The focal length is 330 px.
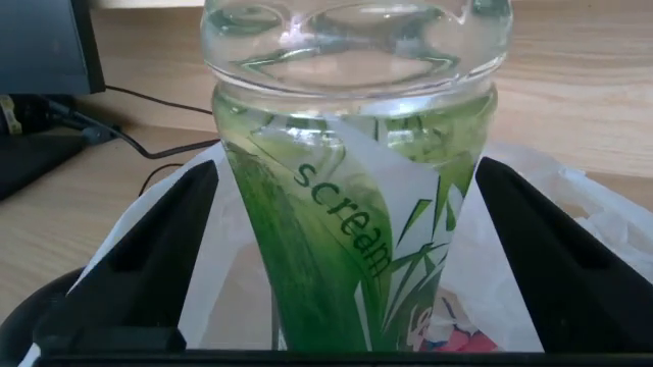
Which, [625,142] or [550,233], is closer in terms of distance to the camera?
[550,233]

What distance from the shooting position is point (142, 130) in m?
0.448

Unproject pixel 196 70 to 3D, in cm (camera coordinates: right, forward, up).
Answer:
(-15.0, 39.6, 13.3)

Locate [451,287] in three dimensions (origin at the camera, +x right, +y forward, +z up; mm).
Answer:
(73, 193, -60)

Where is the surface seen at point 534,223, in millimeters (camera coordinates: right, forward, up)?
(56, 89, -11)

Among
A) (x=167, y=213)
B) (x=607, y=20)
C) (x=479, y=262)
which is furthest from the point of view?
(x=607, y=20)

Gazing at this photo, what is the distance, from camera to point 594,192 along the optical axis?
0.176m

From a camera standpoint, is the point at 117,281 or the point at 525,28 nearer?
the point at 117,281

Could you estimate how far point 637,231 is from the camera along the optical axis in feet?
0.528

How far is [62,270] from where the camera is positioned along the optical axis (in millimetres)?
245

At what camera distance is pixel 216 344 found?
0.179 metres

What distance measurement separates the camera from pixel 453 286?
0.632 ft

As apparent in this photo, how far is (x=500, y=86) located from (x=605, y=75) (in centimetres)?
8.0

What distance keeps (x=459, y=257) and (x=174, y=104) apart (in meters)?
0.383

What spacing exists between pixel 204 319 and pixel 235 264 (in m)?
0.036

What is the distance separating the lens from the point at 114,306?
6.7 cm

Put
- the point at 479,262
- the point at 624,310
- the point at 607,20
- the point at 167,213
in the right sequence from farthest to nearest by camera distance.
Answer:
the point at 607,20, the point at 479,262, the point at 167,213, the point at 624,310

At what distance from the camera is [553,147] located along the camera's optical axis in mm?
326

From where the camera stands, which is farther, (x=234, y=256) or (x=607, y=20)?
(x=607, y=20)

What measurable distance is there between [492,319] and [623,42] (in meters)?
0.257

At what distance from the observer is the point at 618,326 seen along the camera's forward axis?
0.206 feet

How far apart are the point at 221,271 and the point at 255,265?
2.4 cm
